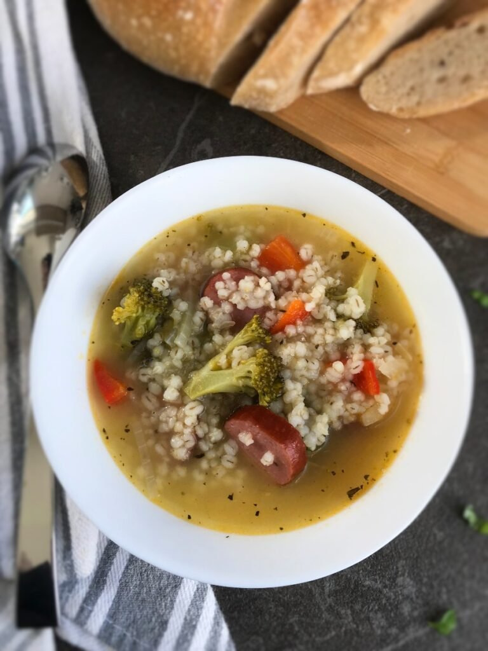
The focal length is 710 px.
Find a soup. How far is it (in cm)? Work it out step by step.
Location: (254, 370)
Endpoints: (90, 393), (418, 346)
Span in pixels = sqrt((418 - 90)**2 + (393 - 346)**2) = 331 px
Physical span ~ 17.1 cm
Depth = focal length * physical span / span in pixels = 710 * 17.1 / 331 = 36.7 cm
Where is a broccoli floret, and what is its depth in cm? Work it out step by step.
Location: (244, 373)
Endpoints: (185, 391), (276, 357)
Span in pixels = sqrt((276 - 185)**2 + (391 - 357)**2) = 97 px
Physical span ~ 4.8 cm
Depth = focal length * physical span / span in pixels = 710 * 4.8 / 97 = 35.1 cm
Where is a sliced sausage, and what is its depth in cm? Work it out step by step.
Location: (269, 442)
Endpoints: (235, 411), (300, 471)
Span in pixels = sqrt((300 - 235)**2 + (471 - 411)**2) = 88 px
Physical span ~ 4.4 cm
Depth = focal length * physical span / span in pixels = 710 * 4.4 / 88 = 35.5 cm
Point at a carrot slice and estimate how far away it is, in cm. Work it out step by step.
Location: (280, 255)
Endpoints: (261, 252), (304, 263)
Span in pixels = sqrt((304 - 261)**2 + (263 - 252)**2) = 44 px
Physical span ~ 2.4 cm
Depth = focal length * physical span / span in pixels = 710 * 2.4 / 44 = 38.7 cm
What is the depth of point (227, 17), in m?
0.36
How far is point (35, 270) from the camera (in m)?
0.38
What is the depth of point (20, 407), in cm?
39.1
